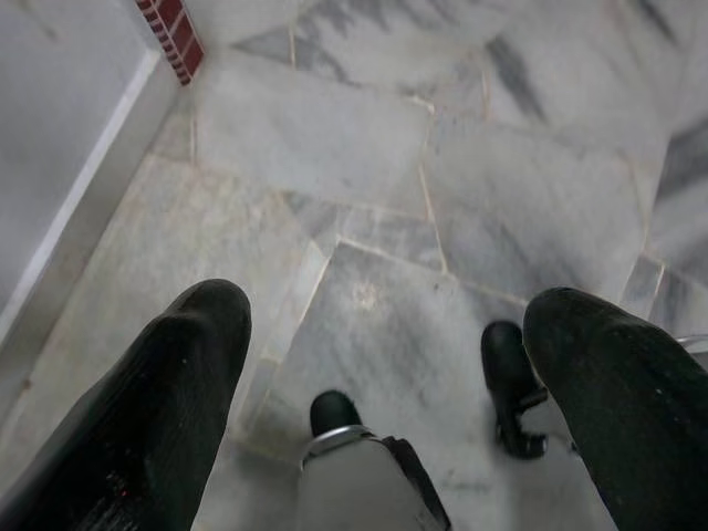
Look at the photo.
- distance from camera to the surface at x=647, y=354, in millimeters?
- I'd estimate 68mm.
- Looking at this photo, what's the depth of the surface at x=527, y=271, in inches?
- It's about 27.2in away.
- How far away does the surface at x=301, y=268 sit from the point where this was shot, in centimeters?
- Approximately 67.3cm.
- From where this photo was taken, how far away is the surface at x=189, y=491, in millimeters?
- The surface at x=189, y=491 sits about 70mm away.
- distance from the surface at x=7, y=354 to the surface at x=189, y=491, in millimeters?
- The distance is about 656mm.
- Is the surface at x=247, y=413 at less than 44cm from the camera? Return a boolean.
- false
